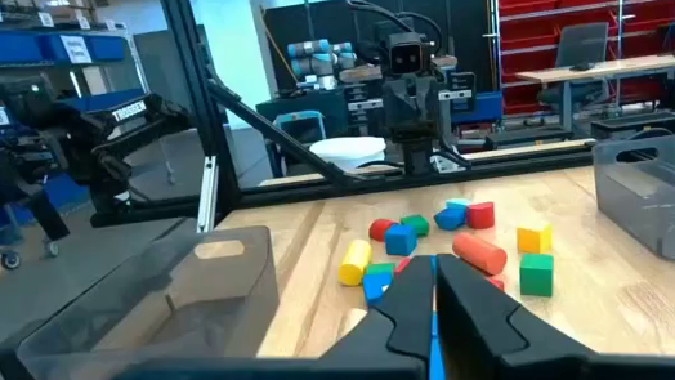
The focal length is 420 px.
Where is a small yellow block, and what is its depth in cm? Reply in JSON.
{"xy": [533, 236], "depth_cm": 47.3}
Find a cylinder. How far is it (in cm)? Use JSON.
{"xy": [484, 255], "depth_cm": 44.5}
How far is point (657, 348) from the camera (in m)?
0.319
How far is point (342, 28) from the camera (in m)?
3.743
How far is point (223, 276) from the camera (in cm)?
49.1
